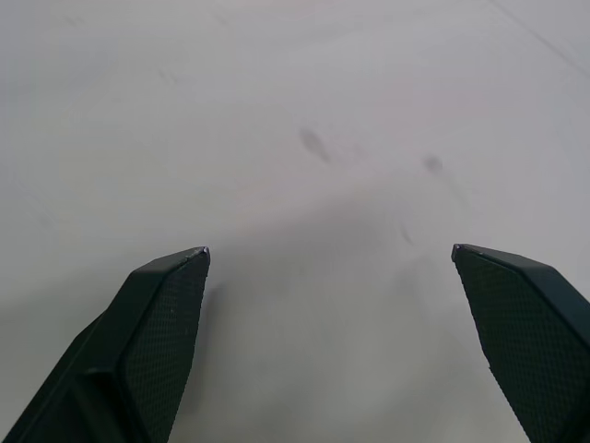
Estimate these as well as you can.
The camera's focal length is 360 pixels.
what depth is the spot at pixel (543, 341) at
A. 0.040 metres
B. 0.108 metres
C. 0.066 metres
C

Which one is more in the foreground, the spot at pixel (406, 316) or the spot at pixel (559, 55)?
A. the spot at pixel (406, 316)
B. the spot at pixel (559, 55)
A

Estimate the distance from the camera to the spot at pixel (382, 370).
A. 0.102 metres
B. 0.179 metres
A

